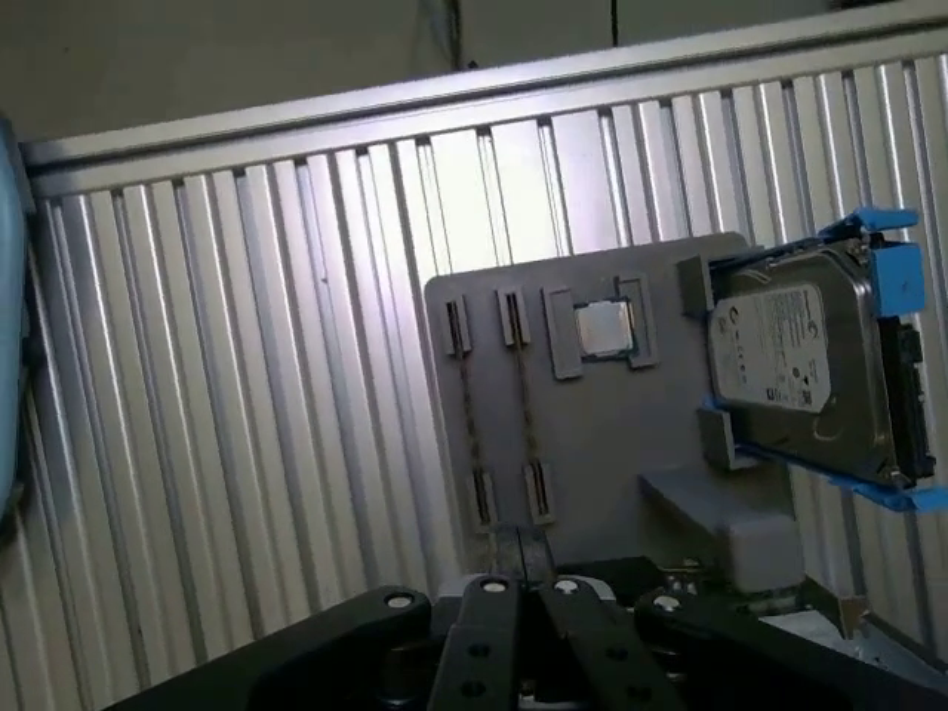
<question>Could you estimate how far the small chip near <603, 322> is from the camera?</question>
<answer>It's 14.2 inches away.</answer>
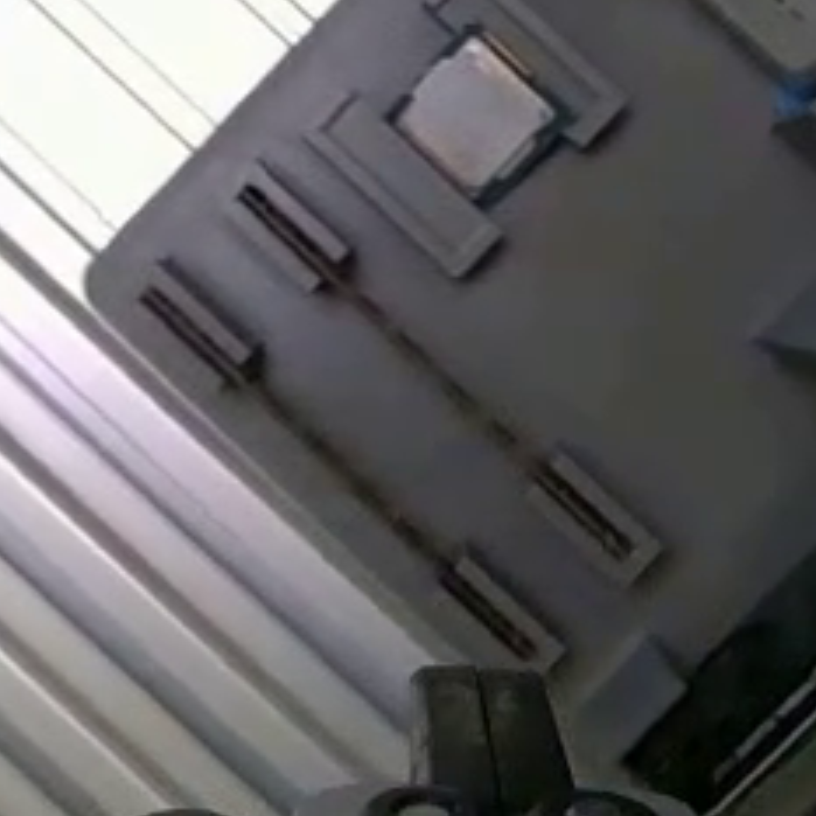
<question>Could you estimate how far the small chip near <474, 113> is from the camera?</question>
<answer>It's 14.2 inches away.</answer>
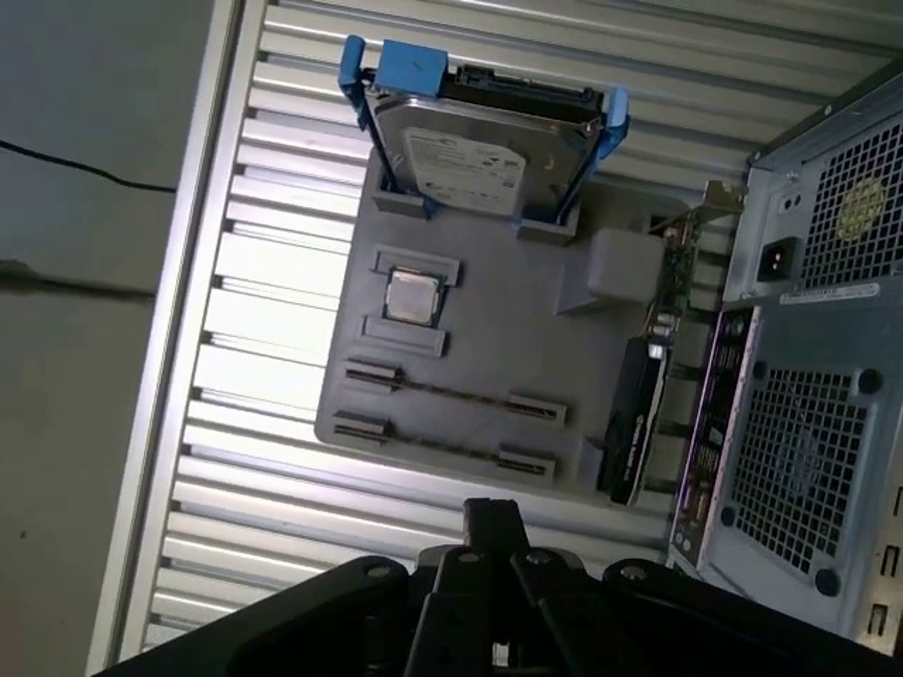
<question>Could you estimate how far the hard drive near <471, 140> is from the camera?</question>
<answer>It's 9.9 inches away.</answer>
